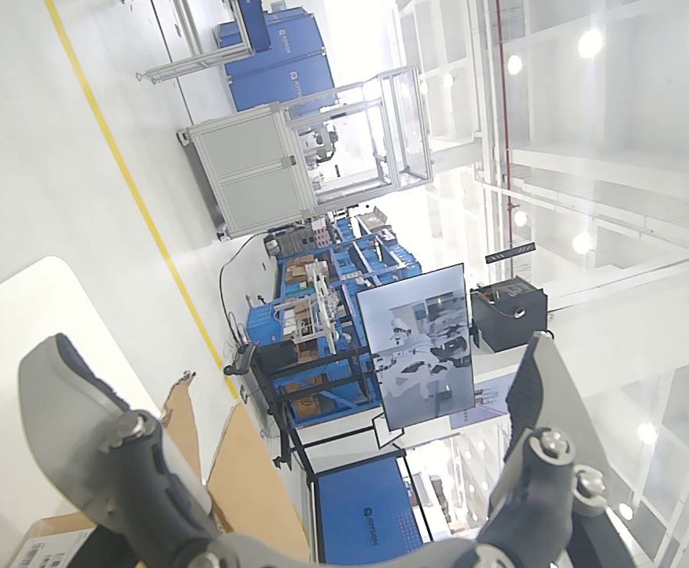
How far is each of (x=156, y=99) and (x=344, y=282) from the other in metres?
2.693

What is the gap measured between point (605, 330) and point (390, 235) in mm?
3436

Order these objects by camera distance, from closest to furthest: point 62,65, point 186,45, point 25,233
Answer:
point 25,233 < point 62,65 < point 186,45

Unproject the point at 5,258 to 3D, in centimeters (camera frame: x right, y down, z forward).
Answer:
(-100.1, -8.0, 107.6)

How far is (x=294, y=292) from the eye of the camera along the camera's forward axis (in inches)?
198.16

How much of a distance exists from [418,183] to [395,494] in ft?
10.011

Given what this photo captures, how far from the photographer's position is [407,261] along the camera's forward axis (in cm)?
537.9

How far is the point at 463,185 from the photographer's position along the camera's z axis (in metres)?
7.792

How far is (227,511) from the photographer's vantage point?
32.7cm

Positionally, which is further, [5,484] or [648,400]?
[648,400]

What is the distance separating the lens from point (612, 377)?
422.9cm

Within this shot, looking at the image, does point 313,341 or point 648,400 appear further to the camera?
point 648,400

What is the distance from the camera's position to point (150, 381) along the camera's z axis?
164.1cm

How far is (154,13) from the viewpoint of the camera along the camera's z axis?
3398mm

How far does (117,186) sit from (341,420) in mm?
2799

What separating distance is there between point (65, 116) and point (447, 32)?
300.94 inches

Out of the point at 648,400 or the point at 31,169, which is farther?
the point at 648,400

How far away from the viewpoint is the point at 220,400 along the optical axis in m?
2.368

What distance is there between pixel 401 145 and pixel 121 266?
275.4cm

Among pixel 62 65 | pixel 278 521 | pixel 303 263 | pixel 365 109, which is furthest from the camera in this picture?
pixel 303 263

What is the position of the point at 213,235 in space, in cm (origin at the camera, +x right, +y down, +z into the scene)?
(-113.1, -41.6, 329.5)

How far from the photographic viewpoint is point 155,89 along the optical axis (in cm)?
287.8

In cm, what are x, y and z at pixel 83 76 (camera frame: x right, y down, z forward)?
(-127.7, -101.8, 186.4)
